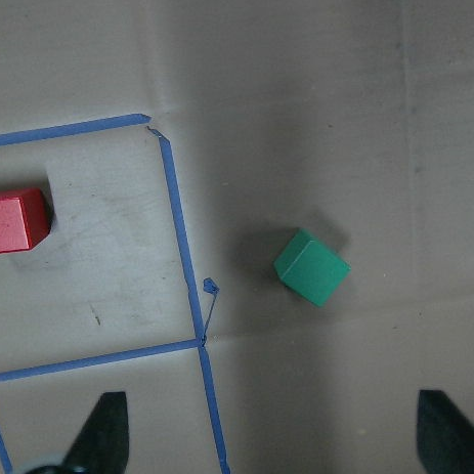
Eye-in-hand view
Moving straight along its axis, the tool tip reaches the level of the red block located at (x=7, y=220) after 10 inches.
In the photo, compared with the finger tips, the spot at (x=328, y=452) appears lower.
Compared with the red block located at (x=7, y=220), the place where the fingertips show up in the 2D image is lower.
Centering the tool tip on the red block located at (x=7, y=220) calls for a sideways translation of 8 inches to the left.
